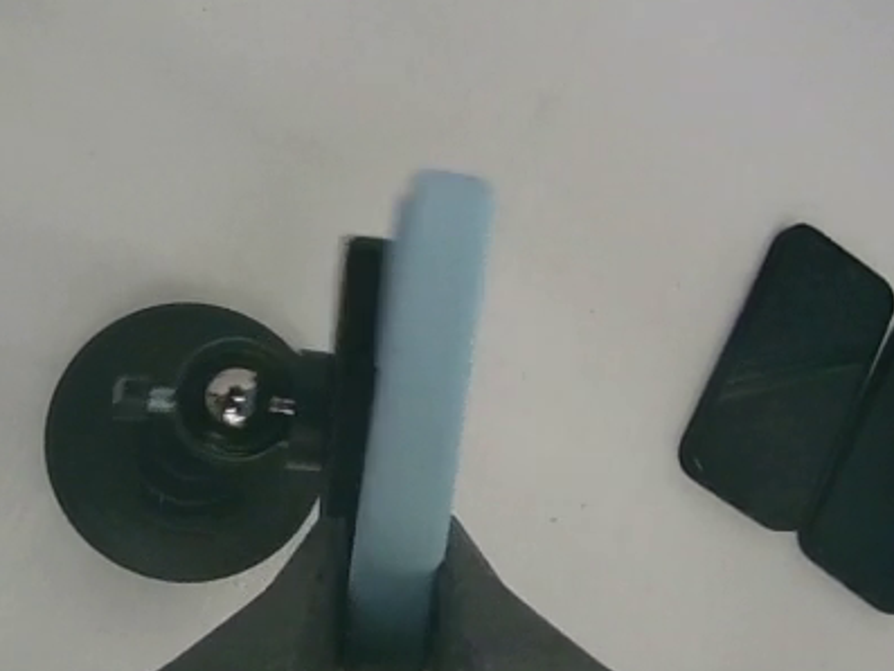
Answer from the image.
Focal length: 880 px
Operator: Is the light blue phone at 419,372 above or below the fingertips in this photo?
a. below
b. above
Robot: b
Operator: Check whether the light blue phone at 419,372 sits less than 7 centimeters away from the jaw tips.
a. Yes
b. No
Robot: a
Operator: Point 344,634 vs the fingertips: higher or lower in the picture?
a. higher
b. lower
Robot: b
